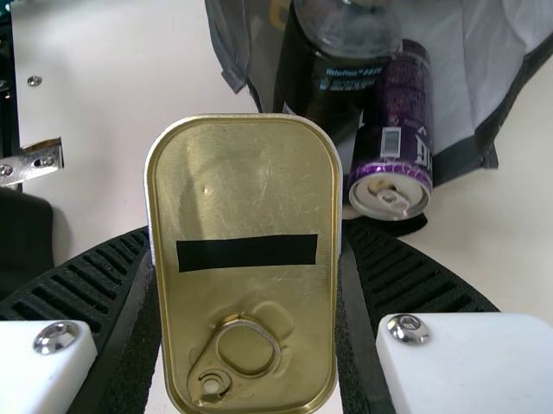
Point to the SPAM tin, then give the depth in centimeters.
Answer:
(246,191), 9.6 centimeters

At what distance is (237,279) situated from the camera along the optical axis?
3.93 inches

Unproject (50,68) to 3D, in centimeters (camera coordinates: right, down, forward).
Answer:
(-24.9, -15.2, 36.9)

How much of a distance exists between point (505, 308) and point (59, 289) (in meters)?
0.294

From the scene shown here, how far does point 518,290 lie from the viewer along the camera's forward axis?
0.263 metres

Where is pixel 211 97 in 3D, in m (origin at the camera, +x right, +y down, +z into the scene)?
(-0.067, -0.112, 0.346)

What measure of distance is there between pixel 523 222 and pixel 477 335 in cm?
28.3

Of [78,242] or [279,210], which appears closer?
[279,210]

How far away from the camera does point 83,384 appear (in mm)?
61

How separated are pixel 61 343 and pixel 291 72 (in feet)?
0.676

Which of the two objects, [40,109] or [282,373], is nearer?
[282,373]

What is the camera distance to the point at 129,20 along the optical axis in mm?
396

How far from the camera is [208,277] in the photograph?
0.099m

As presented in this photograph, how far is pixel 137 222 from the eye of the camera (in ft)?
0.962

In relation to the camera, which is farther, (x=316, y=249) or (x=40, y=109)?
(x=40, y=109)

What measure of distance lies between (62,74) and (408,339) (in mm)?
431

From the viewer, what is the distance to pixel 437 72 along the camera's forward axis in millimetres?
278

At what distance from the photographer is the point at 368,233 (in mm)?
105
